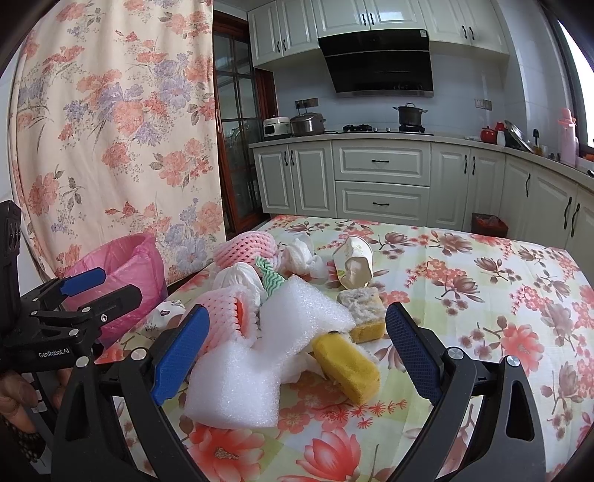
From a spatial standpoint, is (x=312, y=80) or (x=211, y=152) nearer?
(x=211, y=152)

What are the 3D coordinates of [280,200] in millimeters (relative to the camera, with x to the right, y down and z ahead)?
(-166, -411, 2078)

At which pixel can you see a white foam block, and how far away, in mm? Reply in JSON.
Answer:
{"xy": [237, 386], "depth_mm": 129}

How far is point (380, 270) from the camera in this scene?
340 millimetres

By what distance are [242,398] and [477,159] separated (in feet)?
5.700

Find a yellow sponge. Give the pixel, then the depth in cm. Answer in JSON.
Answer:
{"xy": [347, 363], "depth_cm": 15.4}

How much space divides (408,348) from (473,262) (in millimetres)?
346

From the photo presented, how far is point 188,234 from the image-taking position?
2.269 ft

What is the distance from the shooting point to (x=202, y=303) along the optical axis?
19.3 cm

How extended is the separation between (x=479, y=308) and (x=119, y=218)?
78.5 cm

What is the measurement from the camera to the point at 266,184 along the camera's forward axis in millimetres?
2067

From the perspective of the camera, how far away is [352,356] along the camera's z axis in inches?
6.24

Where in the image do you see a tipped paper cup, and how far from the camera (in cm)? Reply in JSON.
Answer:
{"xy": [352, 261], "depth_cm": 29.8}

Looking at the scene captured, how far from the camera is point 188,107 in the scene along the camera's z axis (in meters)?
0.586

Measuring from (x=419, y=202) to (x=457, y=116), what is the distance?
958 mm

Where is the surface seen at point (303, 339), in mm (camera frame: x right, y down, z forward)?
(3, 65, 149)

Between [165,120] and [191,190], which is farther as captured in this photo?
[191,190]

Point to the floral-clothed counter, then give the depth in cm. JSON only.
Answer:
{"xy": [482, 282], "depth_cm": 26.6}

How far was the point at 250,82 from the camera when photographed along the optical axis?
198.4 centimetres

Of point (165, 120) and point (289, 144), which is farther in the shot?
point (289, 144)

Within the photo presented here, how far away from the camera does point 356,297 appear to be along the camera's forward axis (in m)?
0.254
